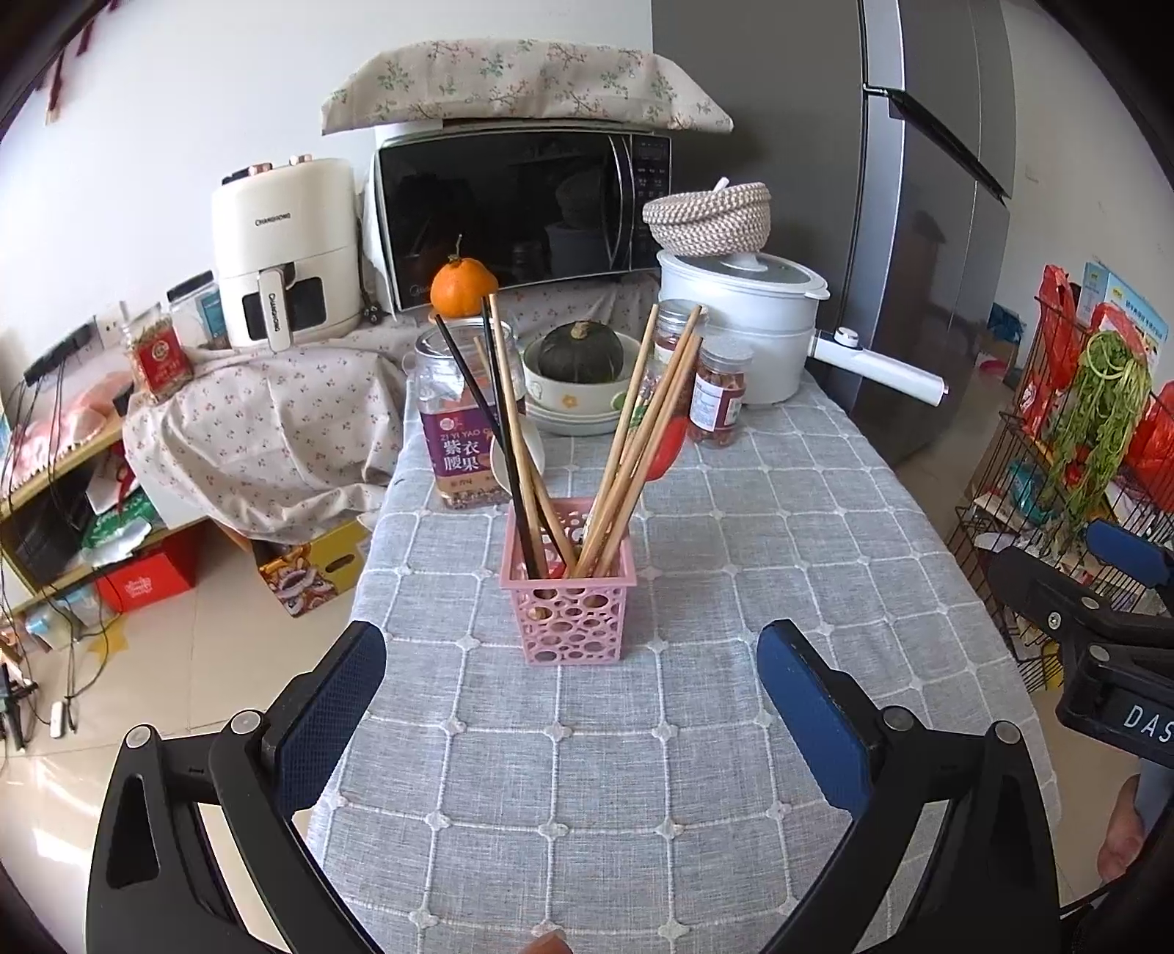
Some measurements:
With the camera at the origin and axes x right, y down, z forward, what are the coordinates of the green squash in centimetres?
(0.8, -15.9, 48.5)
